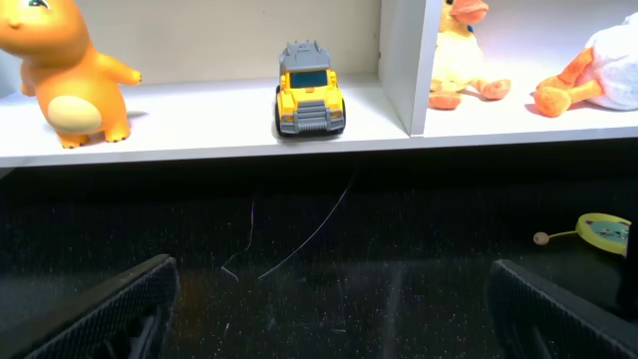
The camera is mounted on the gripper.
After rotating the image 180 degrees, does the yellow plush duck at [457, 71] appear to the left of the orange plush toy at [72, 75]? Yes.
In the camera view, does sliding the yellow plush duck away from the orange plush toy mean moving it left or right? Right.
